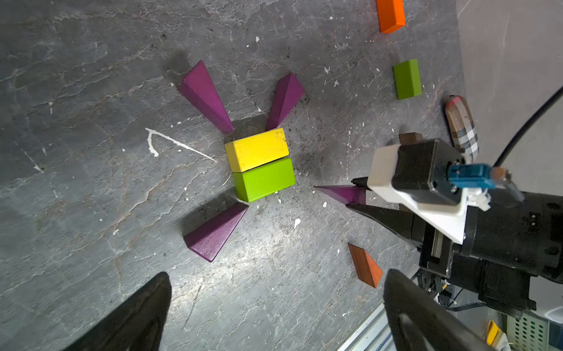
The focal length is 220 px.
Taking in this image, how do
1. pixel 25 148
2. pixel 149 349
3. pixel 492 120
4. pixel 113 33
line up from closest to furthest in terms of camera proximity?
1. pixel 149 349
2. pixel 25 148
3. pixel 113 33
4. pixel 492 120

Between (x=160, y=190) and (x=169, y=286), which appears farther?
(x=160, y=190)

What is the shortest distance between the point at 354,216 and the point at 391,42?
307 millimetres

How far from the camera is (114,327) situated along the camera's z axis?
6.5 centimetres

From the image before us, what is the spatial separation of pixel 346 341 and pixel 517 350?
772mm

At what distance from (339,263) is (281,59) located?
27.6 centimetres

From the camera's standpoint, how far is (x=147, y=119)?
18.8 centimetres

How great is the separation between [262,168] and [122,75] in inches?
5.65

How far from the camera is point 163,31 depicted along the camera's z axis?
192 mm

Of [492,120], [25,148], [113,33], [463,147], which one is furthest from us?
[492,120]

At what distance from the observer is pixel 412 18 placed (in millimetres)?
428

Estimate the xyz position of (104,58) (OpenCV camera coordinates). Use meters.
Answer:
(-0.147, -0.091, 0.170)

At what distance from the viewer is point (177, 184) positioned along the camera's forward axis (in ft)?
0.666

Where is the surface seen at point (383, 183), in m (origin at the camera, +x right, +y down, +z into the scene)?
(0.067, 0.004, 0.144)

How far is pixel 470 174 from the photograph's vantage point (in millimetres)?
117

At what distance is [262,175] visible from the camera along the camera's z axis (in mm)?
219

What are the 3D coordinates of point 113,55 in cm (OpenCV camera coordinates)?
(-14.1, -9.5, 17.3)

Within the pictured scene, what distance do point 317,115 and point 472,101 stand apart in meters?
0.581

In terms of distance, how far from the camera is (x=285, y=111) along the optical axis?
0.768ft

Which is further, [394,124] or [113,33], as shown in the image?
[394,124]

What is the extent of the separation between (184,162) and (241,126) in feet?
0.229

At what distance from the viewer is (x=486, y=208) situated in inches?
5.70

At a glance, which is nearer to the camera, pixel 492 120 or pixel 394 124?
pixel 394 124
